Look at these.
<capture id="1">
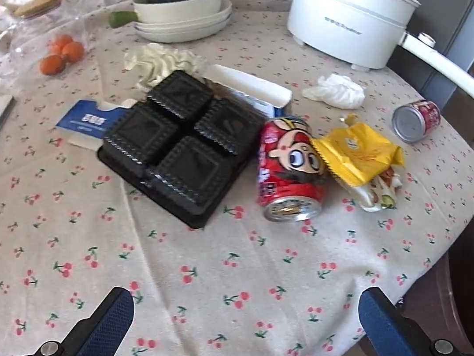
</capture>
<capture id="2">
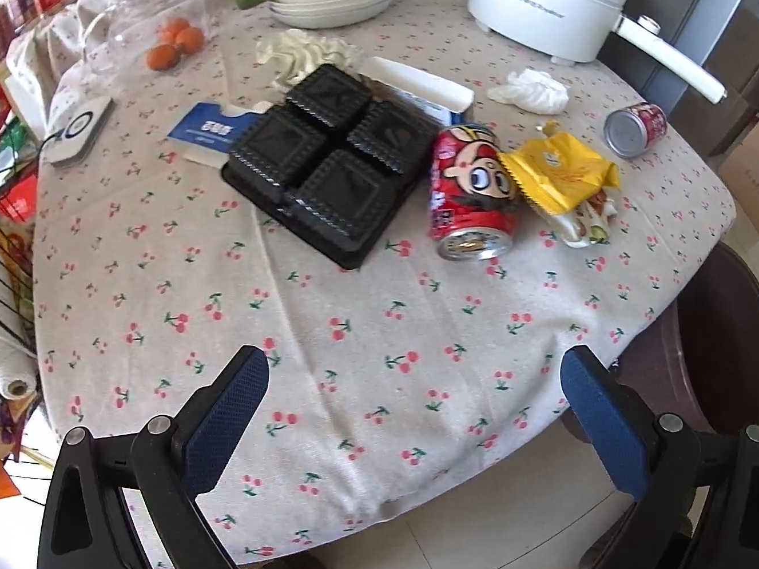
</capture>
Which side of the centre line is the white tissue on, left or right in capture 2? right
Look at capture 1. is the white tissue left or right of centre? right
